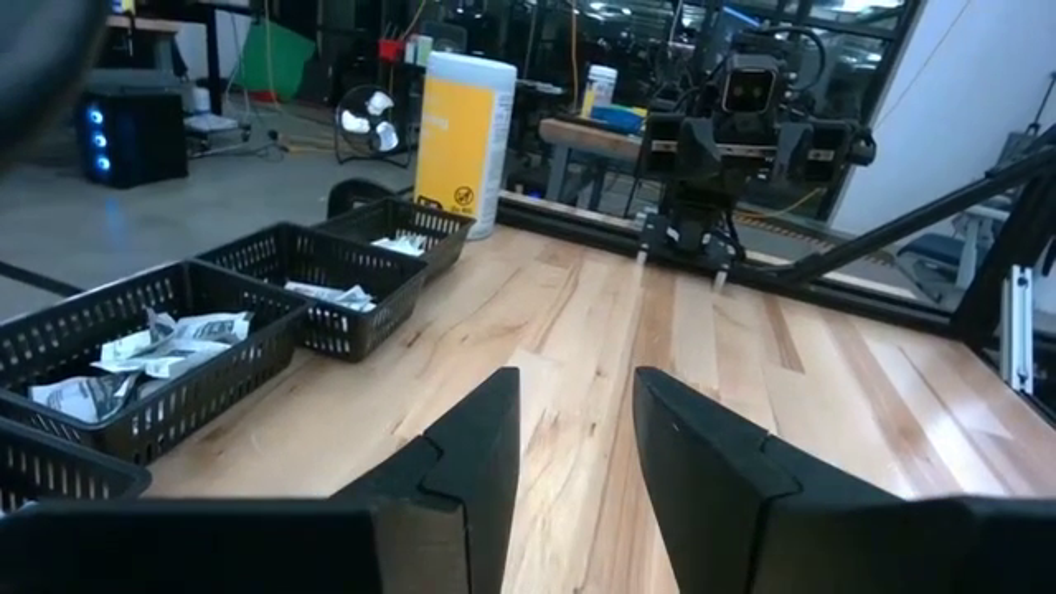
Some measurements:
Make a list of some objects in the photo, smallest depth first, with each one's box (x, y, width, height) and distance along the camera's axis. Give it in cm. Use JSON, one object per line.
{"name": "black plastic basket", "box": [0, 419, 150, 94], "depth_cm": 23.1}
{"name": "white plastic packet", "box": [30, 373, 107, 51], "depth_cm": 30.1}
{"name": "black plastic basket", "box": [0, 262, 309, 203], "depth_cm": 31.6}
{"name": "white plastic packet", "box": [101, 330, 54, 31], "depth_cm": 33.4}
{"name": "white plastic packet", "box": [172, 312, 80, 33], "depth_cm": 36.7}
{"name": "white plastic packet", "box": [285, 282, 90, 30], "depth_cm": 45.4}
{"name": "wooden workbench", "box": [148, 228, 908, 366], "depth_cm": 48.1}
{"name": "black plastic basket", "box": [200, 223, 226, 140], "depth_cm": 48.6}
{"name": "white plastic packet", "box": [371, 236, 55, 21], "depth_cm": 55.3}
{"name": "black plastic basket", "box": [317, 198, 157, 82], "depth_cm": 61.0}
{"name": "yellow and white canister", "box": [416, 51, 100, 188], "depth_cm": 61.7}
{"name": "yellow and white canister", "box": [581, 64, 38, 55], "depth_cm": 210.0}
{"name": "black computer tower", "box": [74, 91, 114, 97], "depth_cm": 278.9}
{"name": "wooden workbench", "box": [107, 15, 75, 20], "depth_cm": 307.0}
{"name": "black fan", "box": [335, 84, 66, 73], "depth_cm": 394.6}
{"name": "red container", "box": [380, 40, 24, 23], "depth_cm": 404.8}
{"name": "green fabric", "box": [236, 20, 79, 81], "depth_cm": 478.9}

